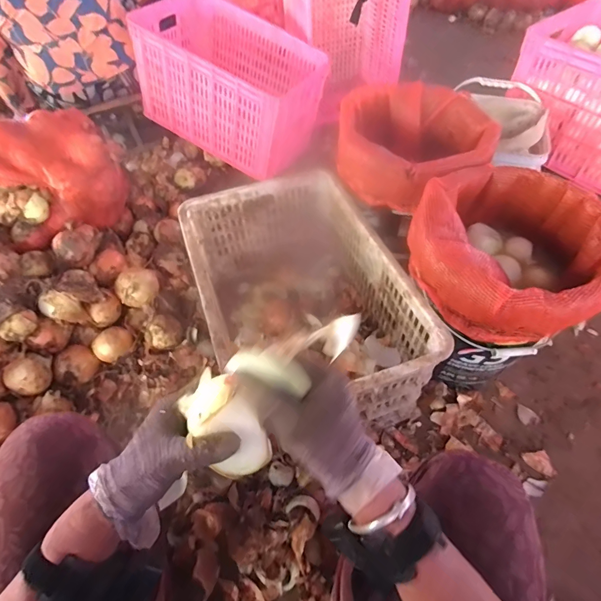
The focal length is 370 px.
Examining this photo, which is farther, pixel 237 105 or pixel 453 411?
pixel 237 105

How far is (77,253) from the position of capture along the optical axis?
858mm

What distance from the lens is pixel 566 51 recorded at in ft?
3.003

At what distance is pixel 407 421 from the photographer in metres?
0.780

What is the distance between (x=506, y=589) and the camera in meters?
0.287

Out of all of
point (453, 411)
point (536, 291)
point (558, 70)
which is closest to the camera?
point (536, 291)

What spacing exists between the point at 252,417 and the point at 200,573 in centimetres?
52.1

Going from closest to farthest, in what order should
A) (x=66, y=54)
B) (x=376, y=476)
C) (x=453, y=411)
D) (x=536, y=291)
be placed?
(x=376, y=476) < (x=536, y=291) < (x=453, y=411) < (x=66, y=54)

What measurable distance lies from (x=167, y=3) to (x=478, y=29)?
5.814 ft

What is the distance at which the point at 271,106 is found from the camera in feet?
3.299

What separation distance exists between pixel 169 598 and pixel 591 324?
1.087m

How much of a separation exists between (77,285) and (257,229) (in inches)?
16.64

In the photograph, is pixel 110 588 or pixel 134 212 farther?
pixel 134 212

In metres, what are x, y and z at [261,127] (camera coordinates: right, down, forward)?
(-0.113, -0.504, 1.069)

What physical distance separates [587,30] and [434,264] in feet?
3.428

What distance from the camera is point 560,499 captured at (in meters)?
0.692

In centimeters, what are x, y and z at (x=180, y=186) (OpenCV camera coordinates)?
(-39.0, -36.9, 119.2)

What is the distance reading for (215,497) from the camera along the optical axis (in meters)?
0.696

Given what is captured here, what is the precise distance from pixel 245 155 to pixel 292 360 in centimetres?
103.9

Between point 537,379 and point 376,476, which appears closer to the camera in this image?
point 376,476

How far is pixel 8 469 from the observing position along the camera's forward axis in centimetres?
35.7

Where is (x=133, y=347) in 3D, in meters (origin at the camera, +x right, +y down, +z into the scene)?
(-0.388, 0.109, 0.854)

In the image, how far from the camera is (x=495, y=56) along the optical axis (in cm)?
192.0
